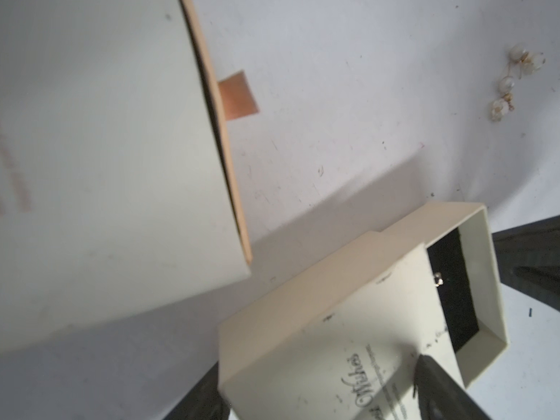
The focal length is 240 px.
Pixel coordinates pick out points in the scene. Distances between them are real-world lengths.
Input: Report the point-to-point distance between the spot at (130, 391) and the spot at (483, 200). A rough figure will do. Don't use digits.
Output: Two hundred four millimetres
Input: Can you tell me which is farther away, the spot at (104, 348) or the spot at (372, 233)?
Output: The spot at (372, 233)
Input: The spot at (338, 50) — depth? A rough figure will do. Don't use digits.
Output: One hundred three millimetres
